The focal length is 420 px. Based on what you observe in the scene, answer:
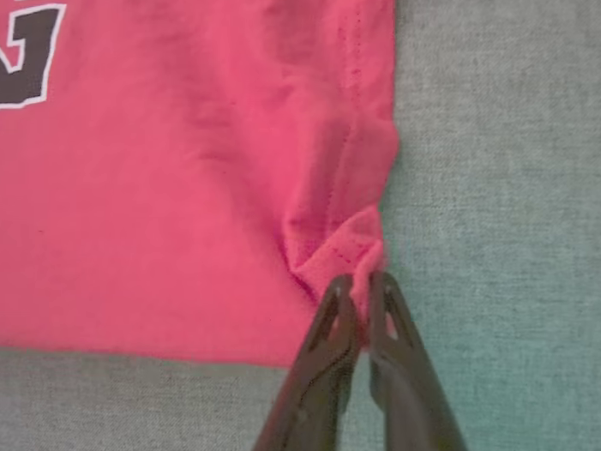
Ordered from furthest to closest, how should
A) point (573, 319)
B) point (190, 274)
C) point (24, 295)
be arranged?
1. point (24, 295)
2. point (190, 274)
3. point (573, 319)

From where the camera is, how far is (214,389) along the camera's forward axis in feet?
0.51

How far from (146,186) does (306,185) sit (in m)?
0.06

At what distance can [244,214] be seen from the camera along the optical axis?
14.4cm

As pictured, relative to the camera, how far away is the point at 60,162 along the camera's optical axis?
6.89 inches

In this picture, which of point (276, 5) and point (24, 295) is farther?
point (24, 295)

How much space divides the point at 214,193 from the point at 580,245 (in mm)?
119

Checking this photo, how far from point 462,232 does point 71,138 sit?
149 mm

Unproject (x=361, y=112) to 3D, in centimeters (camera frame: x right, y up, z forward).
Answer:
(2.0, 3.7, 13.9)

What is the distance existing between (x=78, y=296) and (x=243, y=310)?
6.8 cm

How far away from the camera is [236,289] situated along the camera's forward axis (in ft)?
0.46

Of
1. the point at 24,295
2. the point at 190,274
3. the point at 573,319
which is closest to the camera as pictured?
the point at 573,319

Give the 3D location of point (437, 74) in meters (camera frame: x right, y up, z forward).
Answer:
(0.046, 0.050, 0.139)

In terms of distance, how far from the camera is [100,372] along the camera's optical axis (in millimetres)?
171

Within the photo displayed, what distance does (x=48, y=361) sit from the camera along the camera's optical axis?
179mm

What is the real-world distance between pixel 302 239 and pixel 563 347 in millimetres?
88

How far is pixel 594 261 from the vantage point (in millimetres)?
118

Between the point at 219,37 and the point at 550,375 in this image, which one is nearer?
the point at 550,375

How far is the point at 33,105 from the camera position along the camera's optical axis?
7.23 inches

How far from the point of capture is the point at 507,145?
129mm

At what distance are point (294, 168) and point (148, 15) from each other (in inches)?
3.40

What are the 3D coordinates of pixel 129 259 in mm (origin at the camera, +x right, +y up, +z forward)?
(-60, -12, 159)

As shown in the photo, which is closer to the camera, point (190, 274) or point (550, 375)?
point (550, 375)
